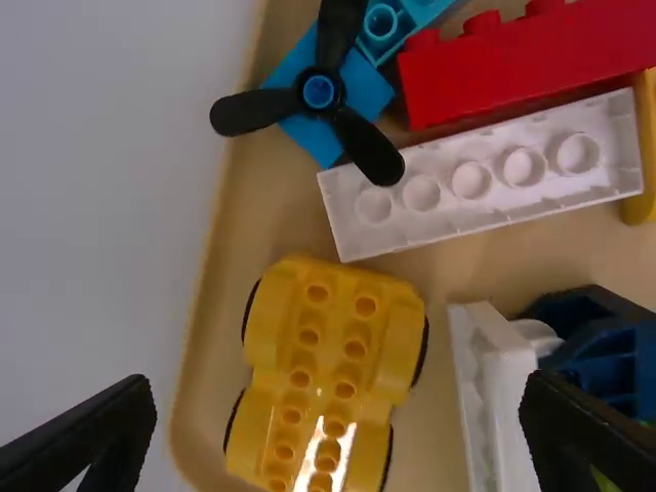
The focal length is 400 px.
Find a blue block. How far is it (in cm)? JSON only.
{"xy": [370, 92], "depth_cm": 12.1}
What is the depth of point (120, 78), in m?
0.15
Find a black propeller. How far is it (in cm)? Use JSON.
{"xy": [318, 92], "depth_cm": 11.6}
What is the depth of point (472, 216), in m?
0.13
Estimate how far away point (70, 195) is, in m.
0.16
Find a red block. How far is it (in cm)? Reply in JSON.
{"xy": [566, 46], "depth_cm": 10.0}
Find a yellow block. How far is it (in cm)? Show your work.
Location: (333, 338)
Endpoints: (252, 364), (401, 401)
Size in pixels = sqrt((401 - 252)^2 + (401 - 364)^2) = 154 px
Actual size: about 5.4 cm
Depth = focal length * actual size / size in pixels = 400 * 5.4 / 154 = 14.0 cm
